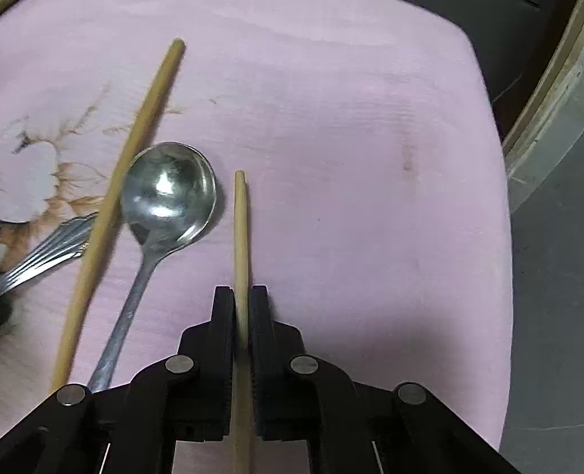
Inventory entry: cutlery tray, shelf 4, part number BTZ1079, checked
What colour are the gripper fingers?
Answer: Black
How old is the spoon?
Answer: Can't tell from the photo
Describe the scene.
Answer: A black gripper reaches over a pale, pinkish tabletop with a rounded corner. A thin wooden stick lies along the middle, and another stick, a shiny metal spoon and other metal items are on the left. A grey area is visible beyond the table's right edge.
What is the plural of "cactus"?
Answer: Cacti or cactuses
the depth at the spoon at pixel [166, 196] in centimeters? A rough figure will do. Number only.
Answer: 13
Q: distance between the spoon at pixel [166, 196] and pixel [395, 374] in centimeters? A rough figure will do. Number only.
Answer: 11
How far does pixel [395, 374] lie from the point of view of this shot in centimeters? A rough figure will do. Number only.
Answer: 12
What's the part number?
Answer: BTZ1079
